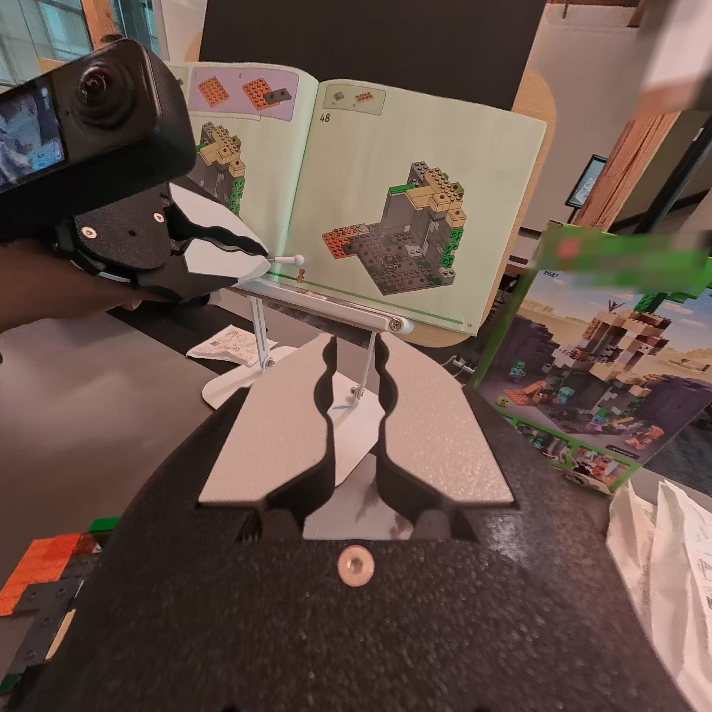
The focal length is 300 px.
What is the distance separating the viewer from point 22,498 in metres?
0.262

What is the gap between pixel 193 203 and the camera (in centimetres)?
21.4

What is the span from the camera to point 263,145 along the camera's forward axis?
26.0 cm

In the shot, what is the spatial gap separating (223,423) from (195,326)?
494mm

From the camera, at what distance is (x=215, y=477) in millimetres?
68

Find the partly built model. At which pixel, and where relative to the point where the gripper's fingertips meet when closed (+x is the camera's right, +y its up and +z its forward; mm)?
[35,574], offset (-238, -170, 77)

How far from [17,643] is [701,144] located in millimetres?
1568

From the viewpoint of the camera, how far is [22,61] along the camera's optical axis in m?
4.382

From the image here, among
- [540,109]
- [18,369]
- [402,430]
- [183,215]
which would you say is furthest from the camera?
[18,369]

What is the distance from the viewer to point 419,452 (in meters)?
0.074

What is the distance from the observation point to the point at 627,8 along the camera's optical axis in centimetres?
361.5

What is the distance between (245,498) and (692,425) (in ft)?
8.383

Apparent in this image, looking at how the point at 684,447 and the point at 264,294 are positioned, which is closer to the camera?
the point at 264,294

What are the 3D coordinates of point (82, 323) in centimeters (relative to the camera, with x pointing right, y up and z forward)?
(-42.7, 5.1, 46.7)

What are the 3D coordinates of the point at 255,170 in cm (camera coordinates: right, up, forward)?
(-8.9, 16.5, 26.6)

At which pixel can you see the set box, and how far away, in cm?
(601, 377), 31.1 cm

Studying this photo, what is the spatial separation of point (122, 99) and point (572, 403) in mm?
419

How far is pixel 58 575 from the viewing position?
0.222 meters

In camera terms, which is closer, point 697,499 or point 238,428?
point 238,428
